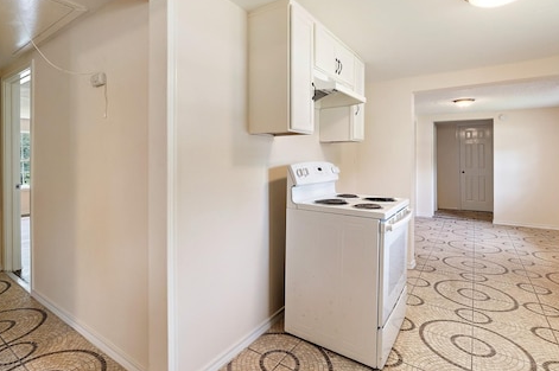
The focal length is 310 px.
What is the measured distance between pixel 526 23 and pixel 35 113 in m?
3.82

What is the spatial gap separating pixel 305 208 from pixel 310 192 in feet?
0.93

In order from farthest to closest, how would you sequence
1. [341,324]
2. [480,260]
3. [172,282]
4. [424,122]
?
[424,122] > [480,260] > [341,324] > [172,282]

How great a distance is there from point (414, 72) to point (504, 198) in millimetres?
3931

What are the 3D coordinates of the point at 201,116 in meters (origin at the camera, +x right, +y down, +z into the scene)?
(-0.44, -0.39, 1.65)

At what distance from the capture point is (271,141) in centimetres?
221

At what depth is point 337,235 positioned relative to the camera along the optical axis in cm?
201

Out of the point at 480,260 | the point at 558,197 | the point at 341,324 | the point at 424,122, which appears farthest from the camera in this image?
the point at 424,122

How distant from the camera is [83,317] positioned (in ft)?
7.18

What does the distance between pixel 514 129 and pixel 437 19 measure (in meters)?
4.75

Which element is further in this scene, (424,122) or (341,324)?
(424,122)

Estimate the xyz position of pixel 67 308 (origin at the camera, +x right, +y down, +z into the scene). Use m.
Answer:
(-1.62, 0.92, 2.34)

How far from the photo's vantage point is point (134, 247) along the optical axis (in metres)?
1.77

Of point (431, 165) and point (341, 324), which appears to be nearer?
point (341, 324)

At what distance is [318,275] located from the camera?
2112 millimetres

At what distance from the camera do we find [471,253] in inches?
165

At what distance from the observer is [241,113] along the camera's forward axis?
1.92m

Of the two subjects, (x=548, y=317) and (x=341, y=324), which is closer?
(x=341, y=324)

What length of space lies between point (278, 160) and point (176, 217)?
994mm

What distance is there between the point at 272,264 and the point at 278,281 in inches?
6.9

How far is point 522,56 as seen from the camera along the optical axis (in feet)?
9.06

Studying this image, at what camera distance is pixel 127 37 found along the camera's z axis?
170cm

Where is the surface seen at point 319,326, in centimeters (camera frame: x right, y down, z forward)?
(26, 92, 213)
